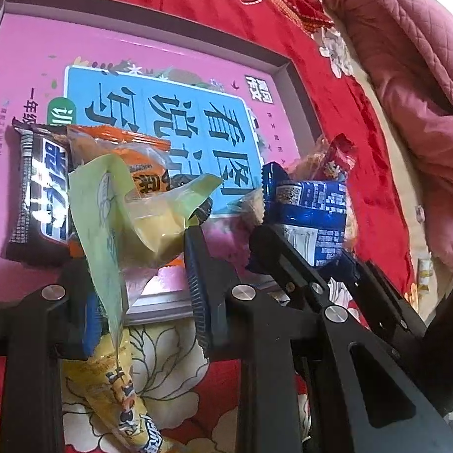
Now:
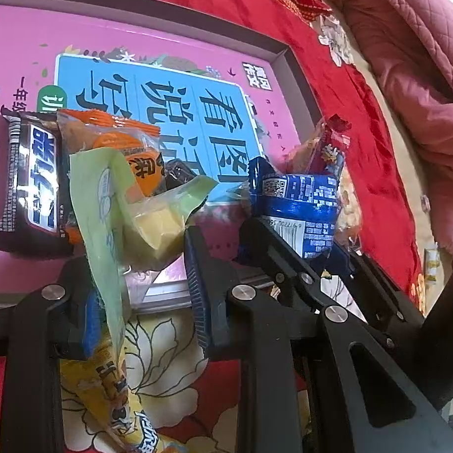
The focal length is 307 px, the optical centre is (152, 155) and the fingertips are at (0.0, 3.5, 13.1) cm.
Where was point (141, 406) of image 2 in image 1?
[146, 409]
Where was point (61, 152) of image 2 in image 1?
[71, 165]
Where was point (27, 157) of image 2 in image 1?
[40, 170]
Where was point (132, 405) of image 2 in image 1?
[137, 408]
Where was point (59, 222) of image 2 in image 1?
[69, 233]
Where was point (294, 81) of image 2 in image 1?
[296, 95]
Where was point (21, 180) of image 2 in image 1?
[34, 193]
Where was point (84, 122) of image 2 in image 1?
[93, 137]
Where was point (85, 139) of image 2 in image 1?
[94, 154]
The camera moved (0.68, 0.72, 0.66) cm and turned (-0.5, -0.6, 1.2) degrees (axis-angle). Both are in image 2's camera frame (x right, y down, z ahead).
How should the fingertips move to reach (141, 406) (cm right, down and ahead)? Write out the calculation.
Same point in image 1: (146, 409)
Lens distortion: too large to triangulate
Depth by eye ≈ 12.3 cm
Right of the camera ≈ -0.6 cm
Down from the camera ≈ 13.4 cm
From the fingertips = (right, down, depth) - fingertips = (-0.6, 13.4, 12.3) - (0.0, 3.5, 13.1) = (-0.6, 9.9, -0.8) cm
Between the fingers? no
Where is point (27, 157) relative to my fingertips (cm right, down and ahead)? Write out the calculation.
Same point in image 1: (40, 170)
Lens distortion: too large to triangulate
Depth by eye ≈ 15.0 cm
Right of the camera ≈ -6.5 cm
Down from the camera ≈ 0.1 cm
From the fingertips = (right, down, depth) - fingertips = (-6.5, 0.1, 15.0) - (0.0, 3.5, 13.1) = (-6.5, -3.4, 1.9) cm
Between the fingers? no
